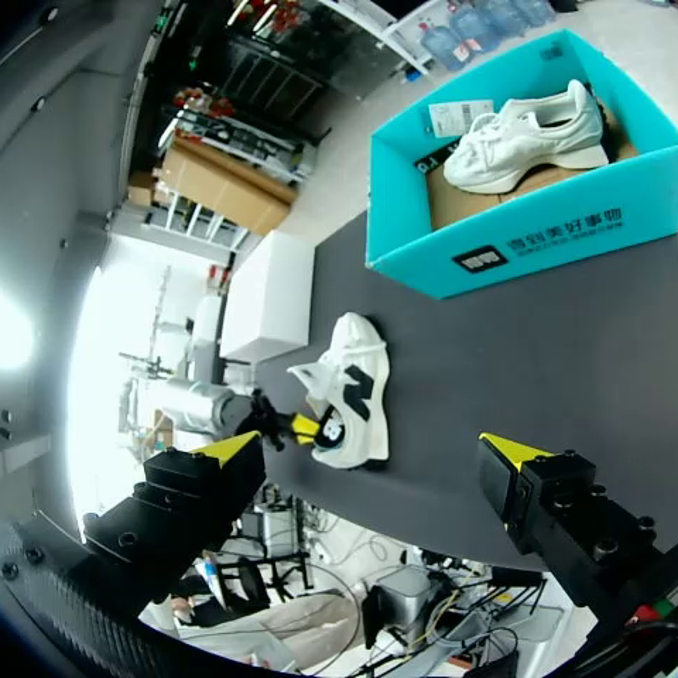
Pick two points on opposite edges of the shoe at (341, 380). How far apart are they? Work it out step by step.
Actual span ≈ 23.9 cm
Edge pixels: (332, 334), (358, 464)
Span in pixels = √((358 - 332)² + (464 - 334)²) = 133 px
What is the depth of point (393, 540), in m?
1.301
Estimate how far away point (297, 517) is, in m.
1.849
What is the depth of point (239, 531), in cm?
170.8
